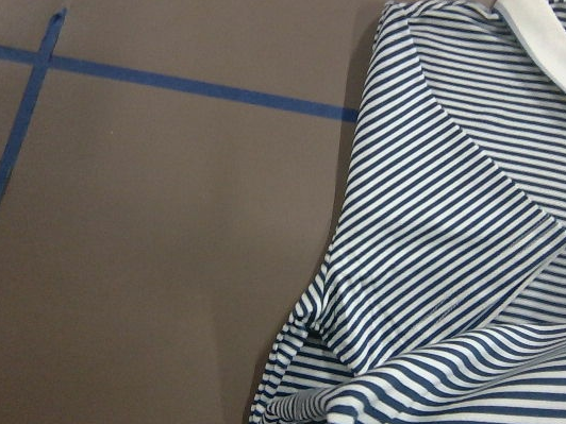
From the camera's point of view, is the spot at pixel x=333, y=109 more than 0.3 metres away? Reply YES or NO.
YES
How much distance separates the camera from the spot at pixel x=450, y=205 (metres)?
0.326
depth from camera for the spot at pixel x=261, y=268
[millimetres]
327
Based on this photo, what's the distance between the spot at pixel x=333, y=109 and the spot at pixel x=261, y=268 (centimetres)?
12.5
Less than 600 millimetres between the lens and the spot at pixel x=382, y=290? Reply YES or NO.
YES
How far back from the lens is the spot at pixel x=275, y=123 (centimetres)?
35.2
